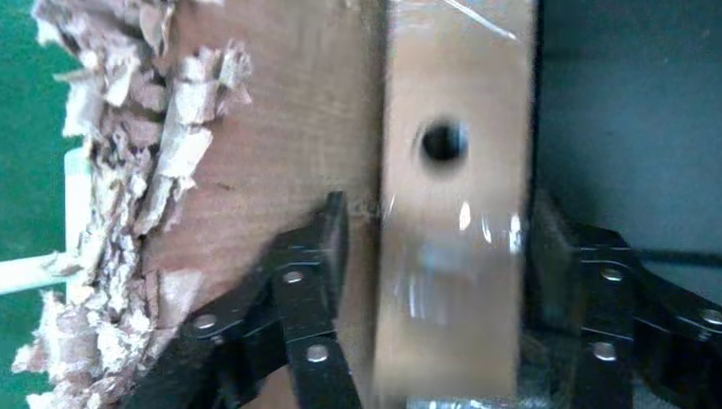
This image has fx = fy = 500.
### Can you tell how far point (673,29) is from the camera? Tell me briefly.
I'd estimate 0.241 meters.

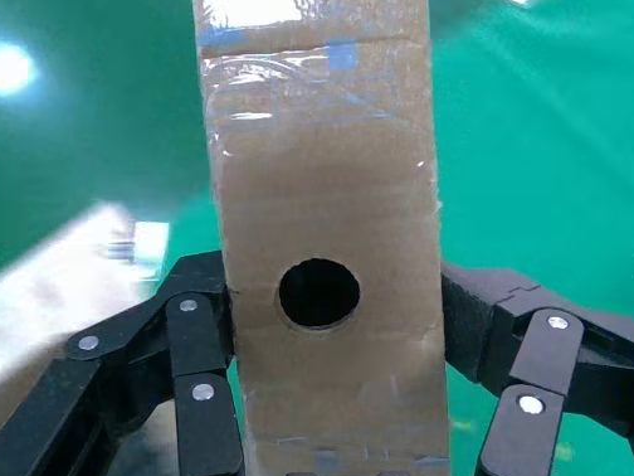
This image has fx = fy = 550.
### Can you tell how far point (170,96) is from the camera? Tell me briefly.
I'd estimate 0.636 meters.

